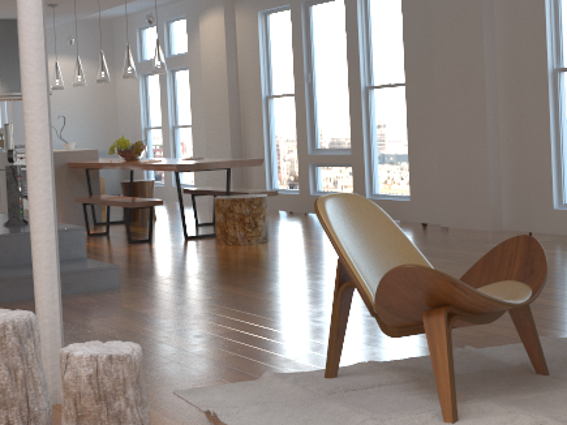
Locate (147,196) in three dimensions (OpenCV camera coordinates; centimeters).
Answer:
(-152, -18, 1286)

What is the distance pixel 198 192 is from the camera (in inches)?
460

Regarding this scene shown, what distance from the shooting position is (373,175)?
11889mm

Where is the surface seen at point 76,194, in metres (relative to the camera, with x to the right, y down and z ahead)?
(-2.30, -0.19, 12.69)

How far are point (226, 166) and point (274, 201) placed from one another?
3.25 meters

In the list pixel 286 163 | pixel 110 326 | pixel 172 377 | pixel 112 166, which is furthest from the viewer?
pixel 286 163

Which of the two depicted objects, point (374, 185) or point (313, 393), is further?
point (374, 185)

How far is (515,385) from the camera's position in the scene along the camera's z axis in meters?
4.42

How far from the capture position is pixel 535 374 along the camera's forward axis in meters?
4.54

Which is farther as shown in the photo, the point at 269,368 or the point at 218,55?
the point at 218,55

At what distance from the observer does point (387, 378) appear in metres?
4.60

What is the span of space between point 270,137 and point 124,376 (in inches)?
398

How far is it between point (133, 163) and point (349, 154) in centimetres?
238

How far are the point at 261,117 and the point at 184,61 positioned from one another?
218cm

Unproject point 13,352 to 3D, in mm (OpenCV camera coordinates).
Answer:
(-902, 470, 3824)

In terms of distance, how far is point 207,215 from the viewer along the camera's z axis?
13.2 metres

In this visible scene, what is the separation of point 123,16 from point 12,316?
1343 centimetres

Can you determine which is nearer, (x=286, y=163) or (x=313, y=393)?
(x=313, y=393)

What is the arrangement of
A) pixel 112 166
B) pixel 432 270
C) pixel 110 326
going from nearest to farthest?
pixel 432 270 < pixel 110 326 < pixel 112 166

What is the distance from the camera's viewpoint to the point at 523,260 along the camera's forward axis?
14.8 ft

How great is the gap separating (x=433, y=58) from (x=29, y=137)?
22.3ft

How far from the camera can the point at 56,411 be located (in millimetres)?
4261

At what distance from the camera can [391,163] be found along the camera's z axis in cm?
1161
